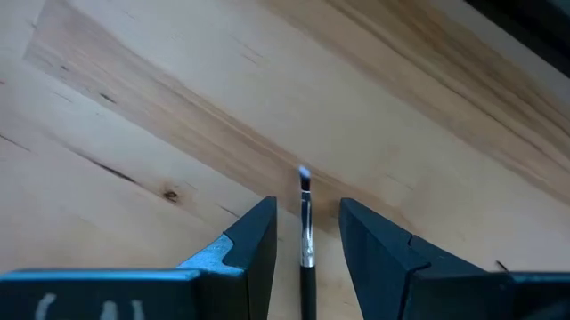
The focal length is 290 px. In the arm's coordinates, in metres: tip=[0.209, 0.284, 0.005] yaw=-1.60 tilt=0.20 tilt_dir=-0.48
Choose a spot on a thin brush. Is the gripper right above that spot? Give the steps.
Thin brush: pixel (307, 245)
Going straight down, the gripper lands at: (314, 213)
Gap right in the picture ≈ -0.003 m
Gap up in the picture ≈ -0.013 m
Picture right, in the arm's axes = (cos(yaw), sin(yaw)) = (cos(-1.60), sin(-1.60)) = (-0.029, -1.000)
Picture up, in the arm's axes = (-sin(yaw), cos(yaw)) = (1.000, -0.029)
Move = gap right * picture right + gap up * picture up = -0.003 * (-0.029, -1.000) + (-0.013) * (1.000, -0.029) = (-0.013, 0.003) m
Goal = tip + move = (0.209, 0.284) + (-0.013, 0.003) = (0.196, 0.287) m
Length of the move = sqrt((-0.013)^2 + 0.003^2) = 0.013 m
Lined up (within 0.02 m)? 0.013 < 0.02, so yes
